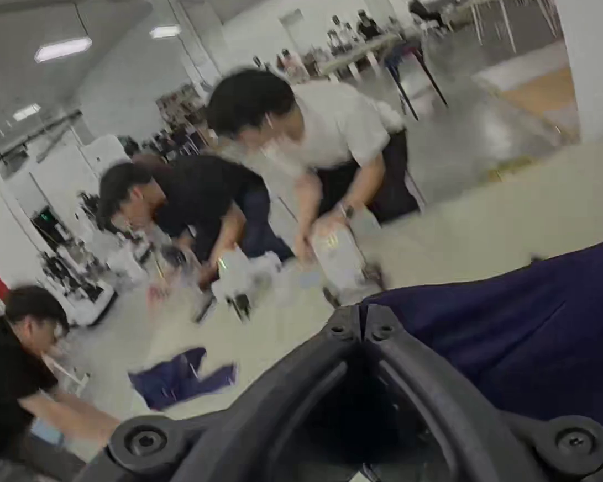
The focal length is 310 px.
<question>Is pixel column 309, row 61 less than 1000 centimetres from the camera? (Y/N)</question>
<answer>Y</answer>
